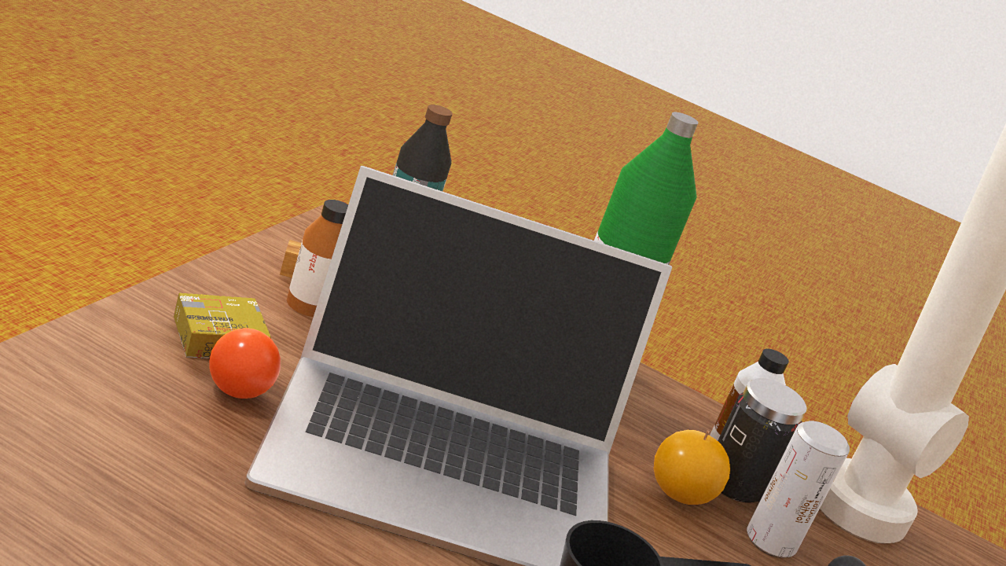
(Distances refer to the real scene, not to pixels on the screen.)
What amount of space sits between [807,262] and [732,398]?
10.655 ft

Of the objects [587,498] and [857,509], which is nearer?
[587,498]

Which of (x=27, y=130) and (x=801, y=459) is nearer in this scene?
(x=801, y=459)

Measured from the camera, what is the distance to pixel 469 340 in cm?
128.0

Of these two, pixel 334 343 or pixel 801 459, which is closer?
pixel 801 459

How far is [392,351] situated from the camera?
1.278 meters

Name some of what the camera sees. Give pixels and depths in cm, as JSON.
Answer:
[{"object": "box", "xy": [213, 320], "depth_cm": 125.1}, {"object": "jar", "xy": [758, 436], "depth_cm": 127.4}]

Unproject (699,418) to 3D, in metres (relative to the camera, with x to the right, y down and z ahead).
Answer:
(0.223, 0.154, 1.443)

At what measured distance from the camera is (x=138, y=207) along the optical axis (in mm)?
3330

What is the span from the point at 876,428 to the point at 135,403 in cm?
73.3

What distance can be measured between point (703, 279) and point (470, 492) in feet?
9.864

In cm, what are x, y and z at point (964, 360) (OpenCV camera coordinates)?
(45.2, 7.6, 124.1)

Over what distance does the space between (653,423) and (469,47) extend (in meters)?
4.339

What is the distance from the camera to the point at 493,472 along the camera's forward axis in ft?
3.935

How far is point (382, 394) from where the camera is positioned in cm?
126.1

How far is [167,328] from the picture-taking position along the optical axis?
126.7cm

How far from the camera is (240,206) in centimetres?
351.7

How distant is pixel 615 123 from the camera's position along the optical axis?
524.9cm
